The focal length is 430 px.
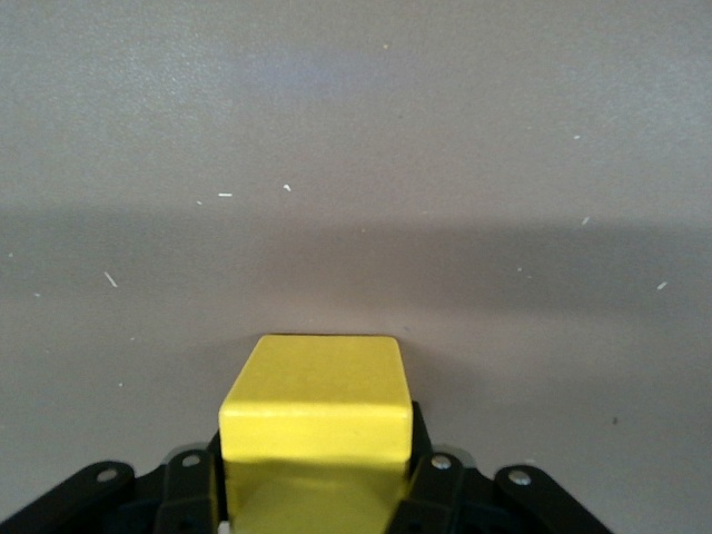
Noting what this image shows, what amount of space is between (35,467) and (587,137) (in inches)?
9.71

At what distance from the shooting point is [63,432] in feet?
0.569

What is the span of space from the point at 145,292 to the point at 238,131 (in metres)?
0.068

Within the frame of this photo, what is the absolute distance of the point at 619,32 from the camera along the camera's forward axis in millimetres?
129

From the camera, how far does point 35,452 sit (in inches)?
6.94

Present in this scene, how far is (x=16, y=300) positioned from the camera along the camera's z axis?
16.1cm

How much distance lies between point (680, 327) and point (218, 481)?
0.525 feet

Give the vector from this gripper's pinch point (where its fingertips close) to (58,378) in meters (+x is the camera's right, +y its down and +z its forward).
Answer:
(-0.107, -0.016, 0.004)

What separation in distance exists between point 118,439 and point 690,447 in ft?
0.730

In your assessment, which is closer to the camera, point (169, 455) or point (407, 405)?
point (407, 405)

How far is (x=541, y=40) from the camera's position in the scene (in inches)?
5.15

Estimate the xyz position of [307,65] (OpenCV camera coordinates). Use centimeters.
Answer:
(-1.6, -6.5, 13.6)

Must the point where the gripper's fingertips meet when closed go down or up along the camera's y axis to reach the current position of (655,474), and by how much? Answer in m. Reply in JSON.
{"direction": "down", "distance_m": 0.019}

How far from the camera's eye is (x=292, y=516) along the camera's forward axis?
0.390 ft

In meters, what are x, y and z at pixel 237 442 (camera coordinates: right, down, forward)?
(-0.032, 0.046, 0.114)

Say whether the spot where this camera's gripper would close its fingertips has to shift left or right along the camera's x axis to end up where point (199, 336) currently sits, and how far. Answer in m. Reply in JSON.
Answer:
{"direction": "left", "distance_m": 0.049}

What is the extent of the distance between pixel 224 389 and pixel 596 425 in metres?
0.142

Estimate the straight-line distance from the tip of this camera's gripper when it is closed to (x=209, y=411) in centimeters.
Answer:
4.8

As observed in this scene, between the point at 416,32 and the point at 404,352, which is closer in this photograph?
the point at 416,32

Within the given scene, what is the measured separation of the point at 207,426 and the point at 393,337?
3.25 inches

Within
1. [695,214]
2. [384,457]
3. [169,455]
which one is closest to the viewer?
[384,457]

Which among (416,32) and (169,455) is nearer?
(416,32)

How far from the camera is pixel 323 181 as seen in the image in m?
0.144

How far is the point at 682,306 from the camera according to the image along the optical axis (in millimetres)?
148

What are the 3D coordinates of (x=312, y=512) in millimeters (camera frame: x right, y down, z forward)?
(-13, 68, 119)

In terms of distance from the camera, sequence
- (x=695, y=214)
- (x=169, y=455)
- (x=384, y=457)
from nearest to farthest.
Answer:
1. (x=384, y=457)
2. (x=695, y=214)
3. (x=169, y=455)

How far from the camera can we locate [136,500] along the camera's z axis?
0.106m
